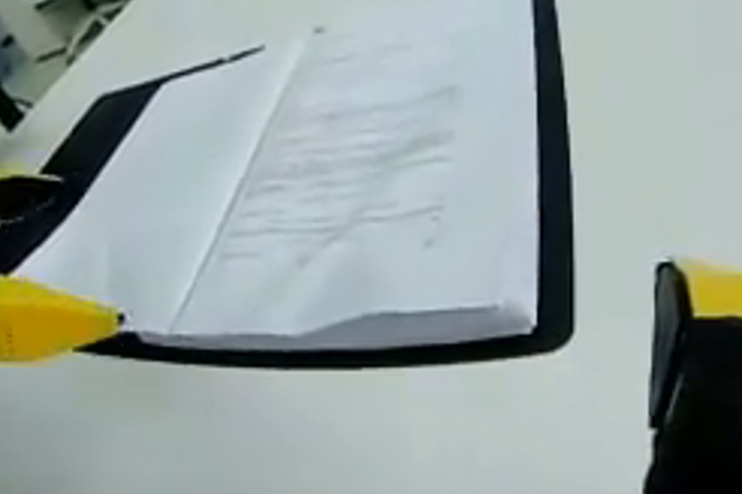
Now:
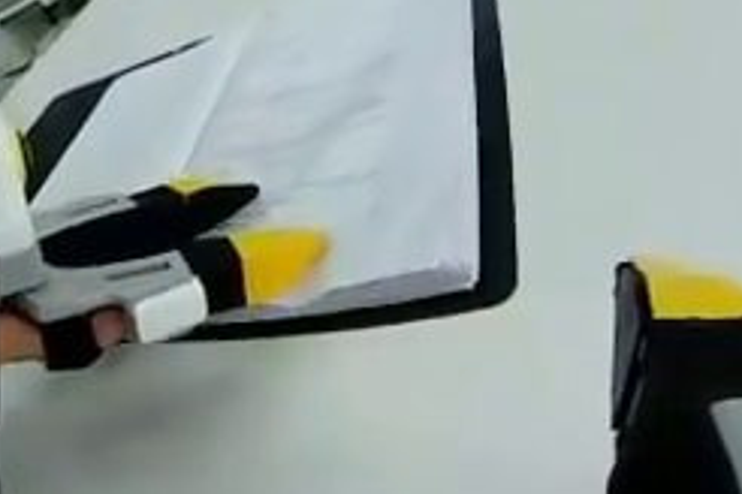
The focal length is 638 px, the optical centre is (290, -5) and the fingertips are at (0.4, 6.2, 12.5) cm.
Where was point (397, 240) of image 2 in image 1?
[453, 275]
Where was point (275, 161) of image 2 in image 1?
[330, 182]
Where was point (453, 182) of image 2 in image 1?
[512, 219]
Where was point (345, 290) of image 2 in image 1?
[399, 323]
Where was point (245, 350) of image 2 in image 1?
[298, 382]
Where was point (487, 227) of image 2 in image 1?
[545, 269]
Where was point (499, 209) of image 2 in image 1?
[558, 249]
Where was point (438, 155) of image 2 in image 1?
[498, 190]
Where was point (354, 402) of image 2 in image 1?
[407, 435]
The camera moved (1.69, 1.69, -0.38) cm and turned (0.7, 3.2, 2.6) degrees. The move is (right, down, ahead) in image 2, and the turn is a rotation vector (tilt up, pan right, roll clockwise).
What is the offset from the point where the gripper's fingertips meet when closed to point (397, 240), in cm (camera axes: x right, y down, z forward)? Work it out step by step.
Same point in image 1: (453, 275)
Lens distortion: too large to triangulate
Depth by eye ≈ 24.9 cm
Right of the camera ≈ 4.5 cm
Down from the camera ≈ 10.2 cm
Offset = (right, down, depth) − fingertips = (4.5, 10.2, 24.9) − (0.4, 6.2, 12.5) = (4.1, 4.0, 12.4) cm
Would closing now pinch that exact spot? no
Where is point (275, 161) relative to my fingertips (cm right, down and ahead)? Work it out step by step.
Same point in image 1: (330, 182)
Lens distortion: too large to triangulate
Depth by eye ≈ 34.9 cm
Right of the camera ≈ -0.8 cm
Down from the camera ≈ 9.3 cm
Offset = (right, down, depth) − fingertips = (-0.8, 9.3, 34.9) − (0.4, 6.2, 12.5) = (-1.2, 3.1, 22.4) cm
Would closing now pinch that exact spot? no
